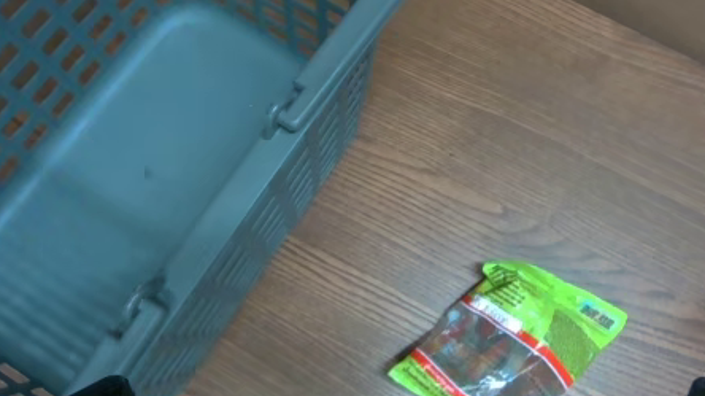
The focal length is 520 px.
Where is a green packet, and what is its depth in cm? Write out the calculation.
Pixel: (520, 336)
Edges: (453, 307), (568, 388)
Span in the image = √((568 − 453)² + (388 − 307)²) = 141 px
Actual span ≈ 12.0 cm
Distance = focal length × actual span ÷ span in the image = 520 × 12.0 ÷ 141 = 44.3 cm
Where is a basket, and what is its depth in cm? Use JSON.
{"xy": [132, 70], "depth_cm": 50.8}
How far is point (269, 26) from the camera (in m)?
0.496
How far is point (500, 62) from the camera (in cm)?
55.0
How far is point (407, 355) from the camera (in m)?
0.476
